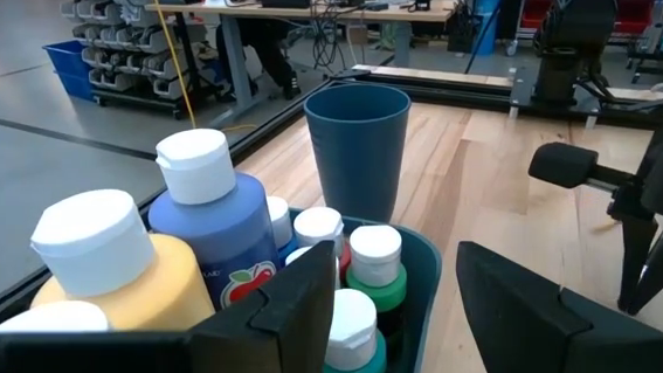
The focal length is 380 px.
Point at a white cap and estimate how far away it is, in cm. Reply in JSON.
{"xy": [92, 244], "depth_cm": 10.4}
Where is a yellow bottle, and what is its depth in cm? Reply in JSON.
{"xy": [125, 269], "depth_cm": 11.4}
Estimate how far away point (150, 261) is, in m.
0.124
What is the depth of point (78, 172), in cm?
216.1
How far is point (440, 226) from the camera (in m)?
0.366
